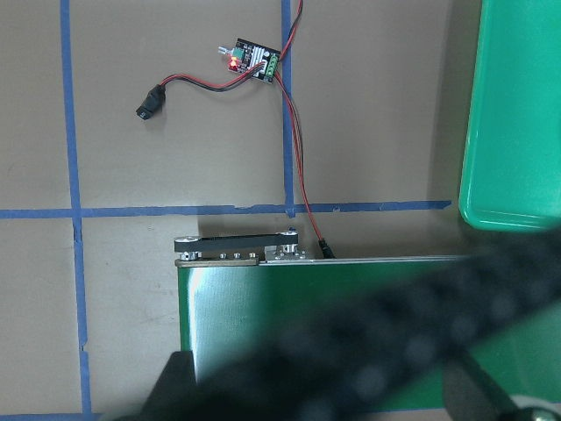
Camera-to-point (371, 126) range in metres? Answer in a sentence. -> The depth is 0.458m.
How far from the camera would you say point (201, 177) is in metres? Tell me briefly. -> 0.456m.
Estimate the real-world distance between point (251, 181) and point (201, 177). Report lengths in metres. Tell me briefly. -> Just about 0.056m.
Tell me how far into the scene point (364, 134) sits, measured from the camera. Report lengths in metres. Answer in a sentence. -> Point (364, 134) sits about 0.459m away.
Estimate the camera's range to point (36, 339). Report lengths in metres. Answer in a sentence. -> Point (36, 339) sits about 0.465m away.
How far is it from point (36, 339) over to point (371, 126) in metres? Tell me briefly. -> Best guess: 0.453m.
